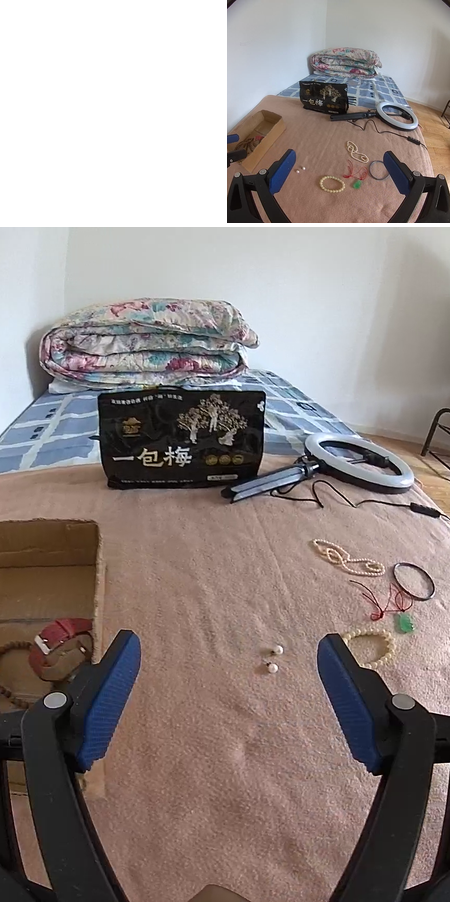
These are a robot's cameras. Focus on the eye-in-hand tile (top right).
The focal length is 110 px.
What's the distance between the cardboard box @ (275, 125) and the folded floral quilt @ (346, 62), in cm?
I get 92 cm.

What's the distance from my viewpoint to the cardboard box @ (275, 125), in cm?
About 33 cm from the camera.

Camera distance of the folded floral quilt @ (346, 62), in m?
Approximately 1.00 m.

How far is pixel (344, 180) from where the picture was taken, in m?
Looks like 0.24 m.

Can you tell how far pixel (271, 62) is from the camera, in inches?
Roughly 23 in from the viewpoint.

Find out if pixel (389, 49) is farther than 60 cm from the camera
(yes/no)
yes

